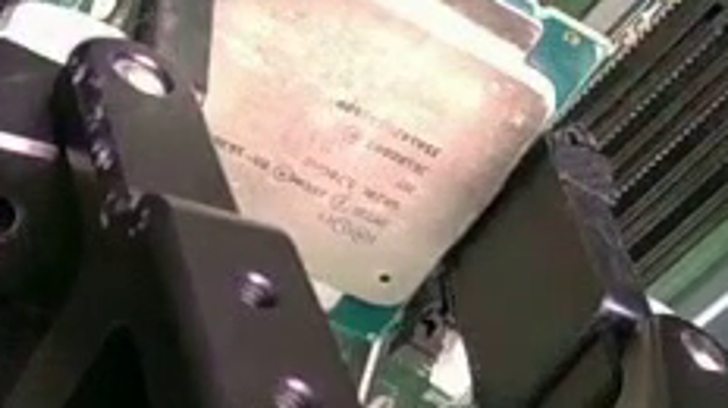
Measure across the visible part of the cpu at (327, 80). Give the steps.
Physical size ≈ 4.1 cm
Edge pixels: (214, 11), (500, 187)
Apparent size = √((500 - 214)² + (187 - 11)²) = 336 px
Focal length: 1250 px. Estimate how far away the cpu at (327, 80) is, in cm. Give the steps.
Distance = focal length × physical size / apparent size = 1250 × 4.1 / 336 = 15.3 cm
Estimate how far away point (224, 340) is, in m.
0.080
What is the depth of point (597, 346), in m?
0.125
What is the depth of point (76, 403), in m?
0.092
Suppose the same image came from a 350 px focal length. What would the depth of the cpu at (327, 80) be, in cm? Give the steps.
Distance = focal length × physical size / apparent size = 350 × 4.1 / 336 = 4.3 cm
